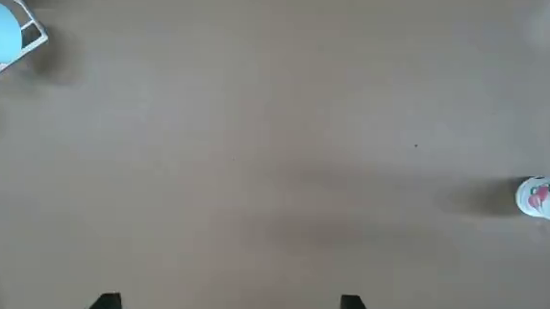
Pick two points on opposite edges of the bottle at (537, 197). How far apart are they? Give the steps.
Physical size ~ 6.7 cm
Edge pixels: (537, 177), (537, 217)
Apparent size = 217 - 177 = 40 px
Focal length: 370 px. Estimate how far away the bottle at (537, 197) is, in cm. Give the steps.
Depth = focal length * physical size / apparent size = 370 * 6.7 / 40 = 62.0 cm
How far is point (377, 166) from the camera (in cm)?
61.1
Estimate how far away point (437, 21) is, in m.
0.590
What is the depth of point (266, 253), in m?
0.617
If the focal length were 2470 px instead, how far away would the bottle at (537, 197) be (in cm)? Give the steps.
Depth = focal length * physical size / apparent size = 2470 * 6.7 / 40 = 413.7 cm
